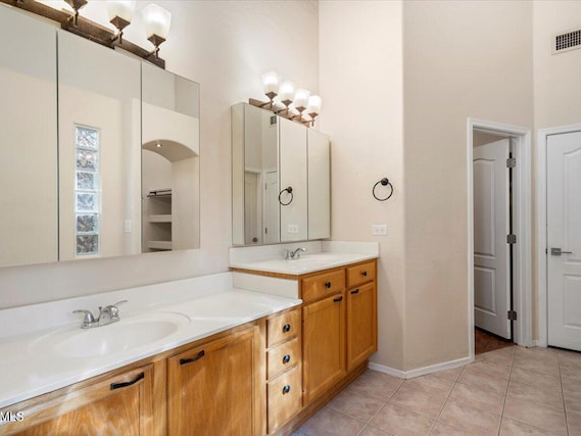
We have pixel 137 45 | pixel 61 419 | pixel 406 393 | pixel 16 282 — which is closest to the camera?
pixel 61 419

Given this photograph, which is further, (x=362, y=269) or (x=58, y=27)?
(x=362, y=269)

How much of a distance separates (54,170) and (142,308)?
2.60 feet

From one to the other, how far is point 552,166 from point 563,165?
0.07 metres

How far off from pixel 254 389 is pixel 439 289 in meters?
1.89

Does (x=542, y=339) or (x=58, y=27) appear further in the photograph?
(x=542, y=339)

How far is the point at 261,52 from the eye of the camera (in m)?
2.53

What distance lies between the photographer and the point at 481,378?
2.62 meters

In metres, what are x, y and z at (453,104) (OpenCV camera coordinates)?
(1.41, -0.98, 2.84)

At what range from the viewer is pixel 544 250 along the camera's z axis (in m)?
3.26

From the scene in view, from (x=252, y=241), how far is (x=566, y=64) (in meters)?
3.41

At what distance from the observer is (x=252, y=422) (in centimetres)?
155

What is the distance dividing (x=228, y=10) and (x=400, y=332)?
2761 millimetres

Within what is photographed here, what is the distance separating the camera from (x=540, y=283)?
3272 mm

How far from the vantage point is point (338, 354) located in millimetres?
2246

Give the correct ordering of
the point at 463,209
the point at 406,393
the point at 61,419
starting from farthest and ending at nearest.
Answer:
the point at 463,209, the point at 406,393, the point at 61,419

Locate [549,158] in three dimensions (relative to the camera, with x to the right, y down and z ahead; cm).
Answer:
(251, -57, 322)

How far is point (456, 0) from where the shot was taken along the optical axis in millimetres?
2885

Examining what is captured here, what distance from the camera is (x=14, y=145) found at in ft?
3.98

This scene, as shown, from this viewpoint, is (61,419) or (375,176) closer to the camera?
(61,419)

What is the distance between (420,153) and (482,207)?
1.46 m

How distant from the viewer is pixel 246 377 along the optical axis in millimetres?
1527

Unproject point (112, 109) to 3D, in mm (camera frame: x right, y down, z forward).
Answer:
(-863, -524, 1514)
